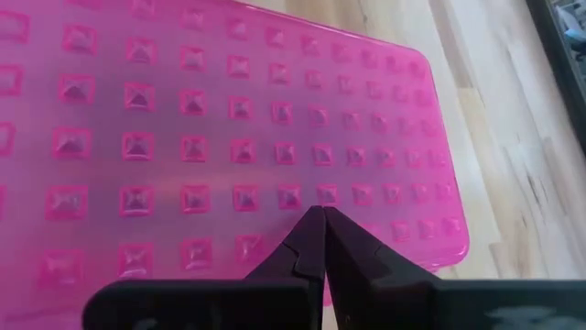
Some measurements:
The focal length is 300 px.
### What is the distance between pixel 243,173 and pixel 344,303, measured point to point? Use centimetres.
5.4cm

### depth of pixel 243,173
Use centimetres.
10.6cm

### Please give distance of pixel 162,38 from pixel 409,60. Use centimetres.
12.2cm

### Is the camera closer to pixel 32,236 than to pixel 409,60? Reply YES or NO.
YES

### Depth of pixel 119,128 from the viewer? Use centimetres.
9.3cm

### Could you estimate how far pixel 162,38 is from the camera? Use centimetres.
10.5cm

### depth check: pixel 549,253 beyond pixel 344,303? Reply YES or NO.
YES

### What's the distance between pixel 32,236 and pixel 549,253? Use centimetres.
39.5cm

